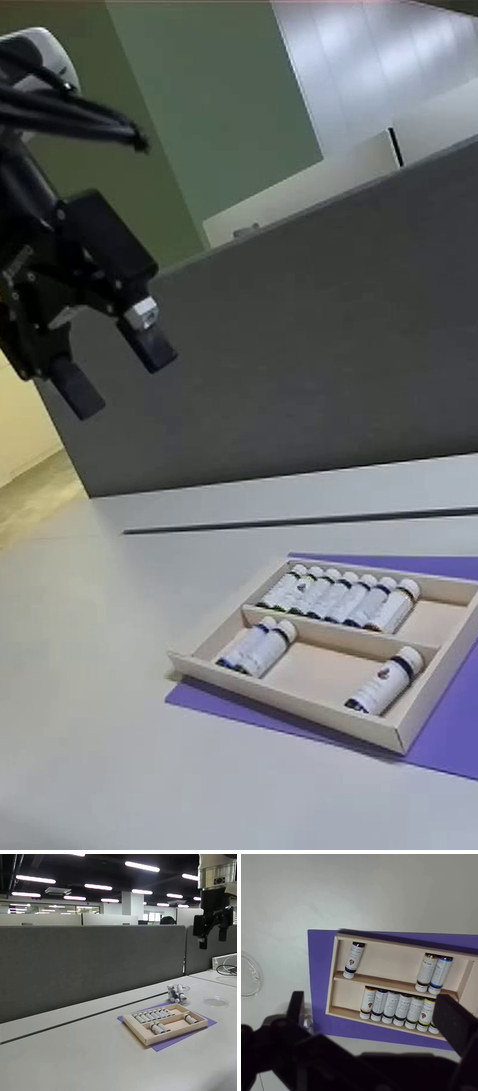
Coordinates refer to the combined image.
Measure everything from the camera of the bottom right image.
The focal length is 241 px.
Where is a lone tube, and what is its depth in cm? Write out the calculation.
Position in the image: (354, 959)
Opposite edges: (347, 978), (359, 942)
Span in the image = sqrt((359 - 347)^2 + (978 - 942)^2) = 38 px
Actual span ≈ 7.8 cm
Distance from the camera = focal length * actual span / span in the image = 241 * 7.8 / 38 = 49.5 cm
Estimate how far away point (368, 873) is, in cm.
42.4
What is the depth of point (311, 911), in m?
0.47
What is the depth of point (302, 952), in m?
0.51
